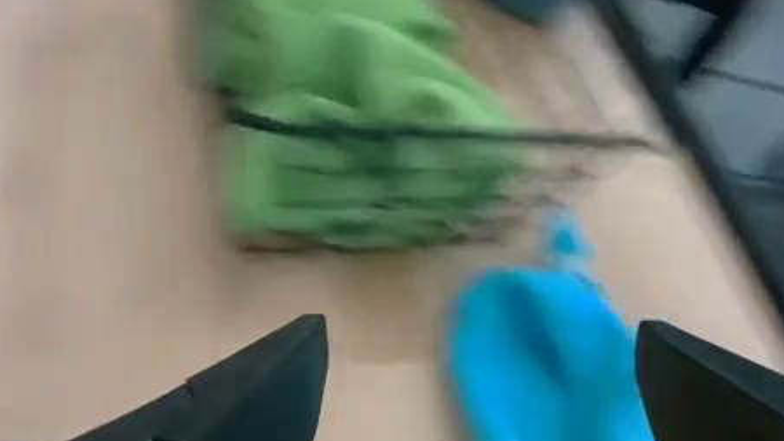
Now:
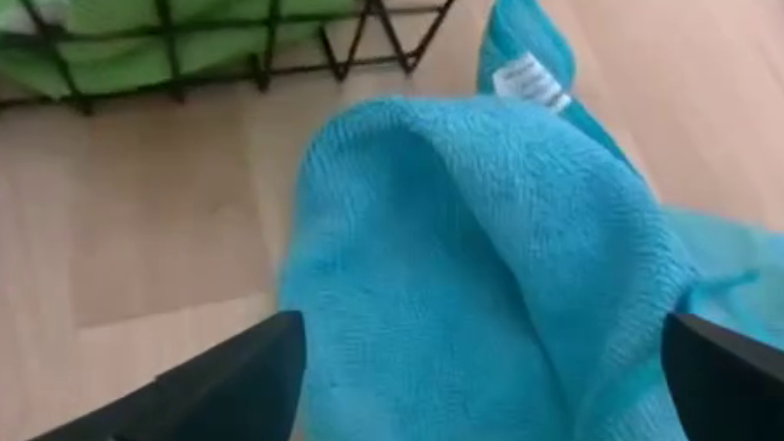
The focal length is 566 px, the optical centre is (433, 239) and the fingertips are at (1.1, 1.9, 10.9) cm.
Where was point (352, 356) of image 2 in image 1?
[492, 393]
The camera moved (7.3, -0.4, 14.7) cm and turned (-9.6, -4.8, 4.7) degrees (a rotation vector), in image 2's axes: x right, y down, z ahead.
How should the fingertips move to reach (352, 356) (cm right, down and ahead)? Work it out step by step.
Match in image 1: (492, 393)
Lens distortion: small
Without the rotation = (492, 393) rotated by (9.6, 4.8, -4.7) degrees = (546, 289)
Parallax in x = 546 − 352 = 194 px
Pixels from centre = 546 − 433 = 113 px
Depth = (focal length × move right − pixels from centre × move ahead) ÷ parallax = (566 × 7.3 − 113 × 14.7) ÷ 194 = (4131.8 − 1661.1) ÷ 194 = 2470.7 ÷ 194 = 12.7 cm
Right of the camera = (x − centre x) × depth ÷ focal length = (352 − 433) × 12.7 ÷ 566 = -1.8 cm
Down from the camera = (y − centre y) × depth ÷ focal length = (356 − 239) × 12.7 ÷ 566 = 2.6 cm
Offset = (right, down, depth) − fingertips = (-1.8, 2.6, 12.7) − (1.1, 1.9, 10.9) = (-2.9, 0.7, 1.8) cm
Would closing now pinch that exact spot? maybe
